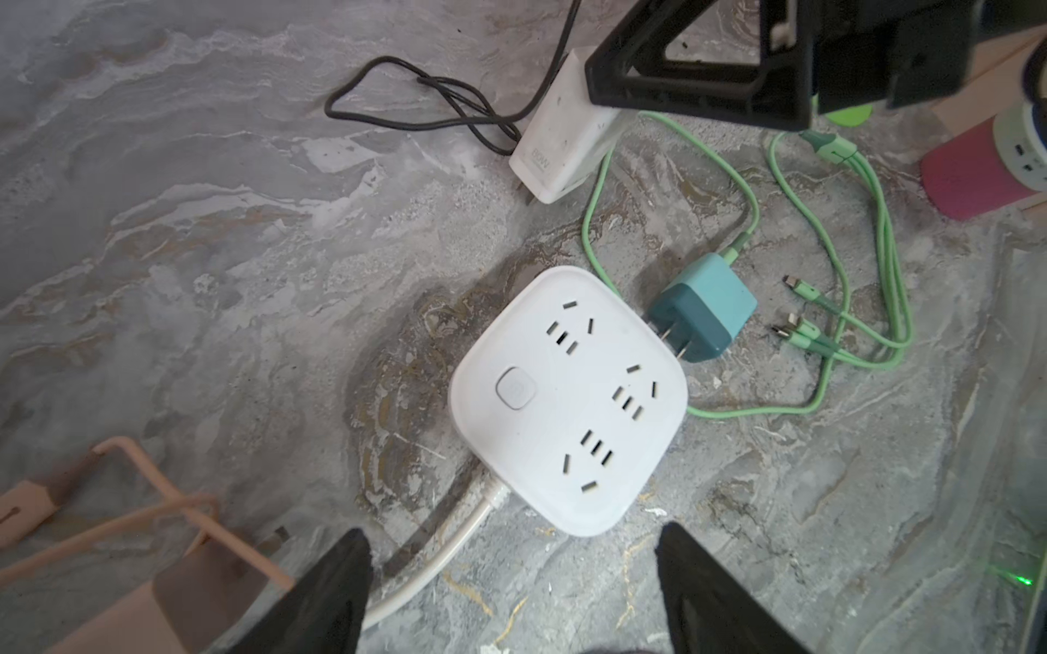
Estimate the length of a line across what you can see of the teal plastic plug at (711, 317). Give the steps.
Actual size ≈ 4.3 cm
Opposite edges: (674, 280), (733, 339)
Apparent size = sqrt((733 - 674)^2 + (339 - 280)^2) = 83 px
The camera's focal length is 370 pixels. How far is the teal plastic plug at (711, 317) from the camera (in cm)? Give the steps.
Distance = focal length * actual size / apparent size = 370 * 4.3 / 83 = 19.2 cm
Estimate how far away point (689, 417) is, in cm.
21.3
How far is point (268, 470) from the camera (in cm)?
16.2
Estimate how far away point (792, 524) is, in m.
0.21
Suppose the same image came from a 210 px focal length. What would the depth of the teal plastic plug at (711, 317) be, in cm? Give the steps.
Distance = focal length * actual size / apparent size = 210 * 4.3 / 83 = 10.9 cm
